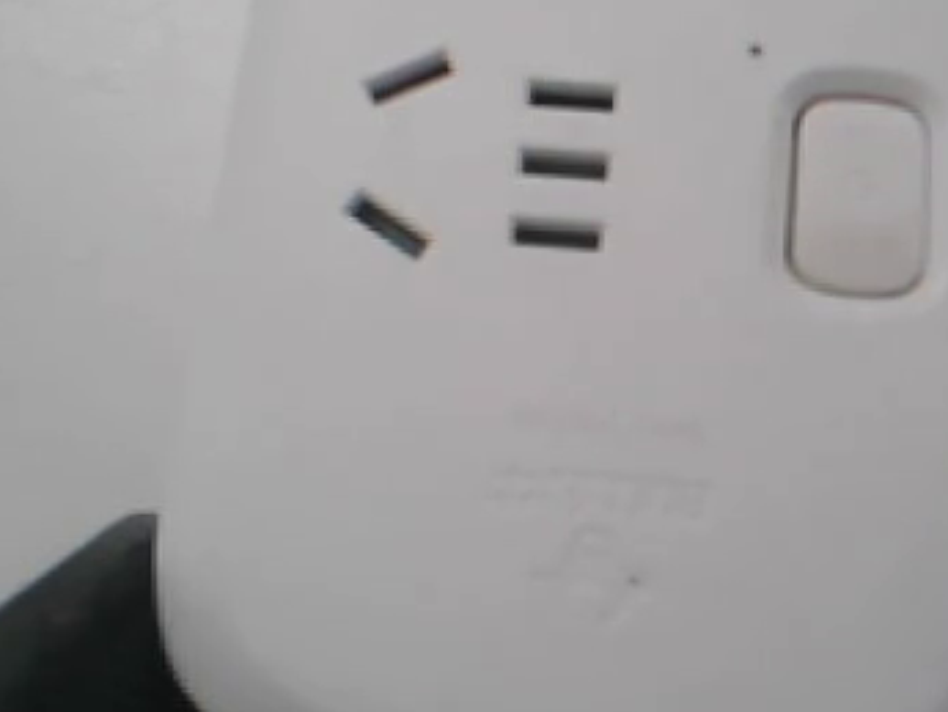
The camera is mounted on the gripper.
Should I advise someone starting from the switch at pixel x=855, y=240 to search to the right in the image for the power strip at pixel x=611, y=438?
no
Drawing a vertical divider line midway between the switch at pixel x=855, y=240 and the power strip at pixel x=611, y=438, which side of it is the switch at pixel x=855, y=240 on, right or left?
right
